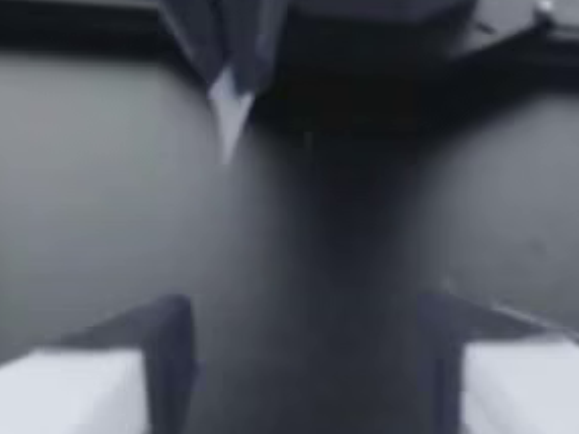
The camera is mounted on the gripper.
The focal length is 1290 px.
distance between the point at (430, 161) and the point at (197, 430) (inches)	8
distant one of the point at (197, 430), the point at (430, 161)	point at (430, 161)
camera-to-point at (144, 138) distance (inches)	23
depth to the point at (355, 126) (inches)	24
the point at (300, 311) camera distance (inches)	20
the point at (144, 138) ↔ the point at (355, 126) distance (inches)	4
